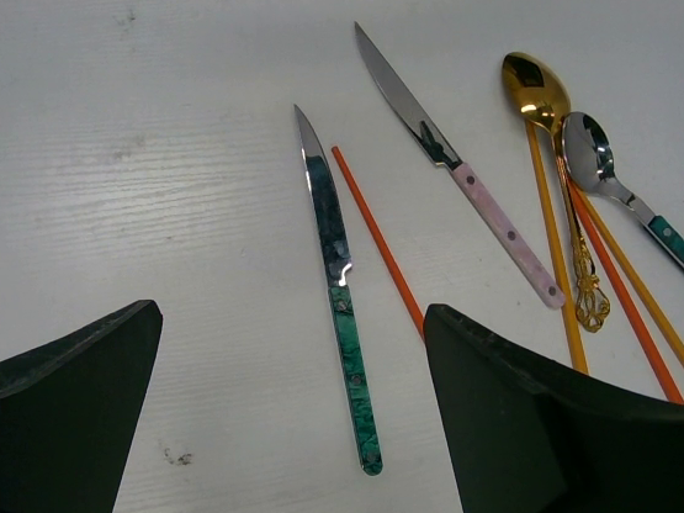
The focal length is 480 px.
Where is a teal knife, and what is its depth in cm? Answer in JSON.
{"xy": [339, 287], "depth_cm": 29.9}
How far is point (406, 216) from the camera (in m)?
0.32
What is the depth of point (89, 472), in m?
0.10
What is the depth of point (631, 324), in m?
0.33
